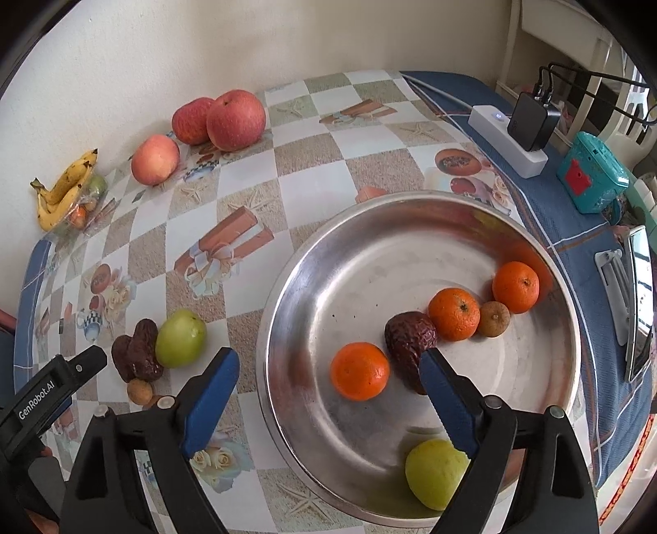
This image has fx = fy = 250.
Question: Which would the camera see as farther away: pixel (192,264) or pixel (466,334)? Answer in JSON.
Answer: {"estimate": "pixel (192,264)"}

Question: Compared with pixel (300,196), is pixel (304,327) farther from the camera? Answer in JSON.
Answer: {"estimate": false}

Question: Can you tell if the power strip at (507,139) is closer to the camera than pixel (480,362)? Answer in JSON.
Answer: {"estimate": false}

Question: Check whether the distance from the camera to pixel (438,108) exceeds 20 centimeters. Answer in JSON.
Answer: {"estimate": true}

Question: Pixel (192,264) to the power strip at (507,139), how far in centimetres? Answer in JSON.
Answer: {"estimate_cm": 37.3}

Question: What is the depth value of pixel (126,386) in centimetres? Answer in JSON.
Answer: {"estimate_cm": 17.8}

